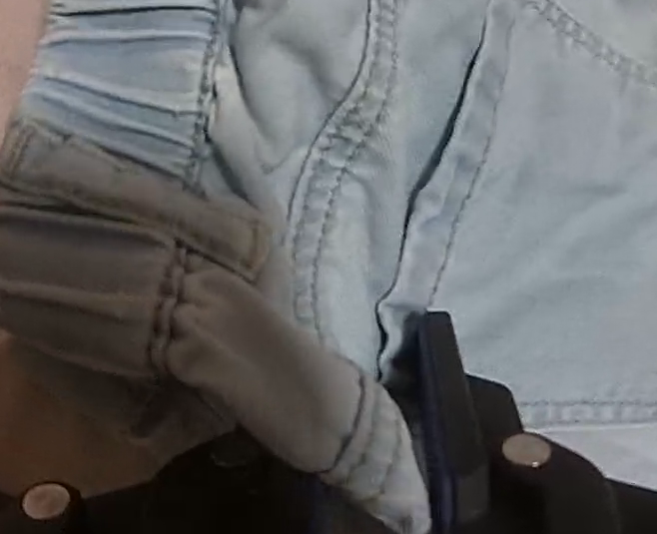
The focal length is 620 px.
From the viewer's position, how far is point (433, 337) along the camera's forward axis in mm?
108

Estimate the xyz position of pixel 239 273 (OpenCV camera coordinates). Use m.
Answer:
(-0.014, 0.001, 0.095)

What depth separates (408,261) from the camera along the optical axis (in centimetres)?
12.1

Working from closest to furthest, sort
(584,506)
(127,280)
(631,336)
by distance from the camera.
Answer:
(584,506) → (127,280) → (631,336)

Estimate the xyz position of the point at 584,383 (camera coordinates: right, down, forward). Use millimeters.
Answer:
(60, 29, 136)

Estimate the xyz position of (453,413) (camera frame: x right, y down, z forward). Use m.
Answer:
(0.018, 0.022, 0.089)

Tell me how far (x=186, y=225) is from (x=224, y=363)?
2.3 cm

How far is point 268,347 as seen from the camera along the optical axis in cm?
8.7

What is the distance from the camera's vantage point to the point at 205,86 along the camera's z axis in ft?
0.350

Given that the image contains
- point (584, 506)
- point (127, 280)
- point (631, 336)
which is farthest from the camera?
point (631, 336)

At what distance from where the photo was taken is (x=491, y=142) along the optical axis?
13.2 centimetres

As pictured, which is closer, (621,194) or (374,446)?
(374,446)

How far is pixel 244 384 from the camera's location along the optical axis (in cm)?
8.5

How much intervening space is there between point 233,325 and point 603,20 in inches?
5.66

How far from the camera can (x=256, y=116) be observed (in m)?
0.111

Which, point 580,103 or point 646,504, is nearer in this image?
point 646,504

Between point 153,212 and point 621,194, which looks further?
point 621,194

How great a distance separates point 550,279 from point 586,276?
12mm

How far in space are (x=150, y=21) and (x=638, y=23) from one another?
0.148 meters

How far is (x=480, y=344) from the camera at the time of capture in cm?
12.6

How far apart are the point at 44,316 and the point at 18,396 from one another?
2.5cm

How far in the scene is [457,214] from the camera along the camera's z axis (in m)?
0.126

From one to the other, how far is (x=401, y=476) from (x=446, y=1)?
107 mm
